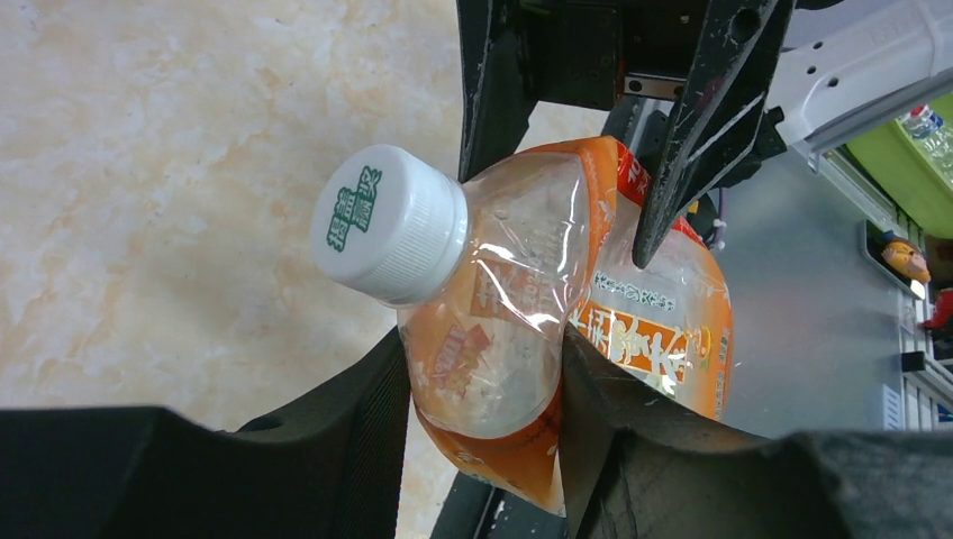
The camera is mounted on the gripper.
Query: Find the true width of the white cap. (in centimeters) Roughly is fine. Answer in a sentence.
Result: The real-world width of the white cap is close to 3 cm.
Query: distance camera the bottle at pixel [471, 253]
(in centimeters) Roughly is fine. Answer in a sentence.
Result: Looking through the camera, the bottle at pixel [471, 253] is about 11 cm away.
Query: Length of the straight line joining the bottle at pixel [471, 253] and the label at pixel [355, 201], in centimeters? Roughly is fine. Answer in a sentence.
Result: The straight-line distance between the bottle at pixel [471, 253] and the label at pixel [355, 201] is 3 cm.
